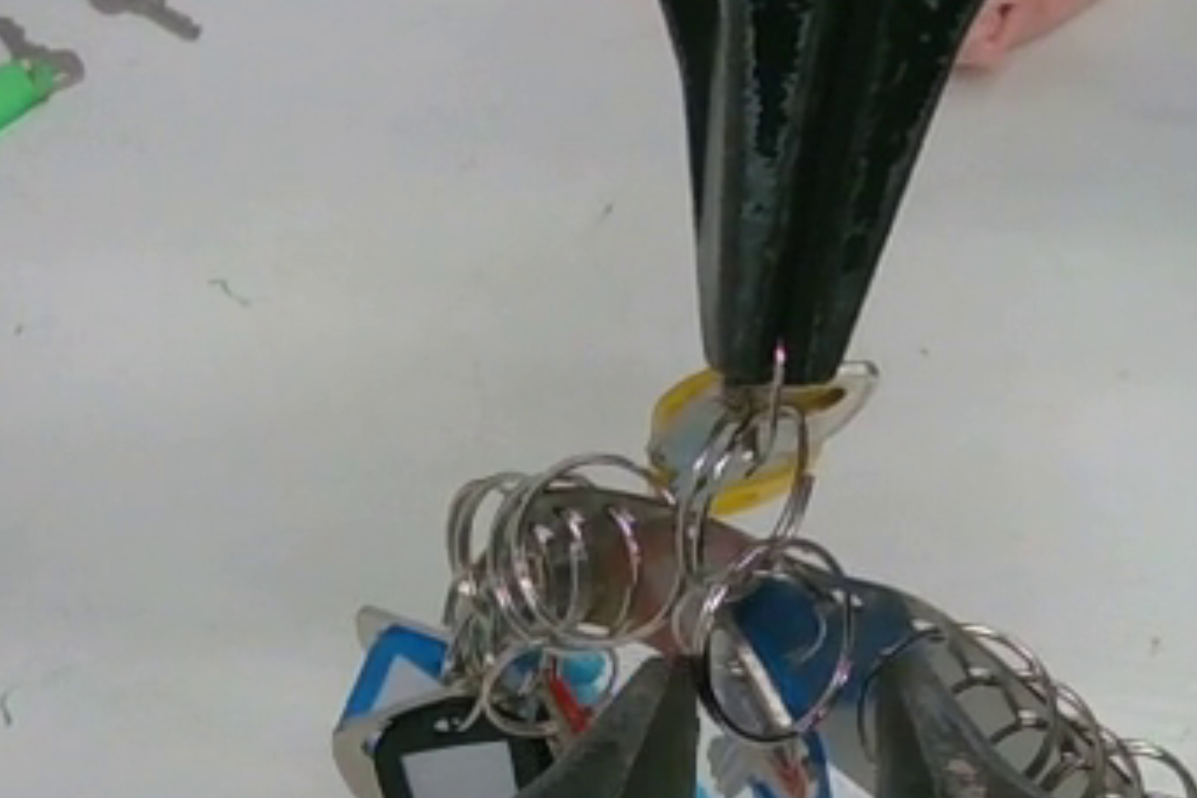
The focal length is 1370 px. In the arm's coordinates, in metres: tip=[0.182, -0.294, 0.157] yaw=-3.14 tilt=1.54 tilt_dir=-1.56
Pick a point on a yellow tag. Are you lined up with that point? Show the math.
Yellow tag: pixel (691, 411)
Where the gripper would land if lowered vertically: (780, 686)
Error right in the picture: about -0.007 m
Error up in the picture: about 0.016 m
Picture right, in the arm's axes = (cos(yaw), sin(yaw)) = (cos(-3.14), sin(-3.14)) = (-1.000, -0.002)
Picture up, in the arm's axes = (-sin(yaw), cos(yaw)) = (0.002, -1.000)
Move = error right * picture right + error up * picture up = -0.007 * (-1.000, -0.002) + 0.016 * (0.002, -1.000) = (0.007, -0.016) m
Goal = tip + move = (0.182, -0.294) + (0.007, -0.016) = (0.189, -0.310) m
Distance to move = sqrt(0.007^2 + (-0.016)^2) = 0.017 m
Lined up (within 0.02 m)? 0.017 < 0.02, so yes
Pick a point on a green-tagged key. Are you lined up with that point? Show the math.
Green-tagged key: pixel (36, 71)
Where the gripper would land if lowered vertically: (780, 686)
Error right in the picture: about -0.255 m
Error up in the picture: about 0.312 m
Picture right, in the arm's axes = (cos(yaw), sin(yaw)) = (cos(-3.14), sin(-3.14)) = (-1.000, -0.002)
Picture up, in the arm's axes = (-sin(yaw), cos(yaw)) = (0.002, -1.000)
Move = error right * picture right + error up * picture up = -0.255 * (-1.000, -0.002) + 0.312 * (0.002, -1.000) = (0.256, -0.311) m
Goal = tip + move = (0.182, -0.294) + (0.256, -0.311) = (0.438, -0.605) m
Distance to move = sqrt(0.256^2 + (-0.311)^2) = 0.403 m
Lined up (within 0.02 m)? 0.403 >= 0.02, so no
